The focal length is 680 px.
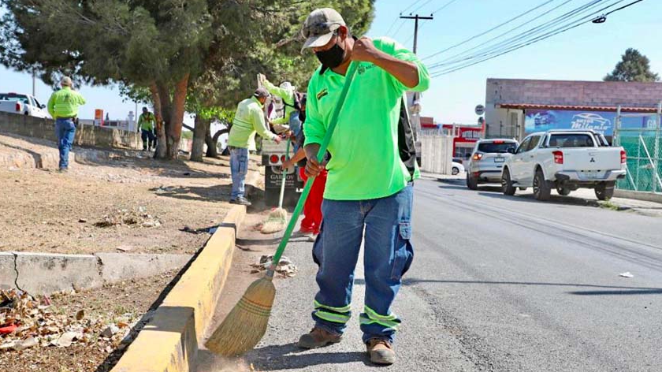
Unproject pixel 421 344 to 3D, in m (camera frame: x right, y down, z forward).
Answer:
(0.58, 1.01, 4.34)

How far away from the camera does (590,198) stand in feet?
61.0

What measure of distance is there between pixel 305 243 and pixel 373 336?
14.5ft

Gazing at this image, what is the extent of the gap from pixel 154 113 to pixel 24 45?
559 cm

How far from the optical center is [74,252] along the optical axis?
220 inches

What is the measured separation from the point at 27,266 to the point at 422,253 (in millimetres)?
4471

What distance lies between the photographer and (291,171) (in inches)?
461

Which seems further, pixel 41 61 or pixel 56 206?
pixel 41 61

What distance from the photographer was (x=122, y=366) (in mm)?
2950

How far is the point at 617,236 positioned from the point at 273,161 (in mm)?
5625

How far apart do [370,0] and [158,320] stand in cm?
3509

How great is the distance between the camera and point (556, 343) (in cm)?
440

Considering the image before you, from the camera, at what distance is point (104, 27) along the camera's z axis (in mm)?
18118

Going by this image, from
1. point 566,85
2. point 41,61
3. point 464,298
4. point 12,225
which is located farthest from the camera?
point 566,85

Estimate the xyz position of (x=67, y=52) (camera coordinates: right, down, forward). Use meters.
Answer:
(-8.24, -4.18, 21.16)

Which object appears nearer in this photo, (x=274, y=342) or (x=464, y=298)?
(x=274, y=342)

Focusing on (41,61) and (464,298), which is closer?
(464,298)

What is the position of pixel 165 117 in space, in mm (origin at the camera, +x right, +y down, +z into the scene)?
(-5608, -2315, 22993)

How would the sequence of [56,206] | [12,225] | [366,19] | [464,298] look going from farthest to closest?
[366,19] > [56,206] > [12,225] > [464,298]

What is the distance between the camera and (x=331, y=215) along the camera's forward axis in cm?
403

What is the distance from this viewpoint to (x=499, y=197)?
1886 cm

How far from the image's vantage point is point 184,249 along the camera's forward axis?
21.5ft

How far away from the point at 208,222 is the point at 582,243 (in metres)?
5.08
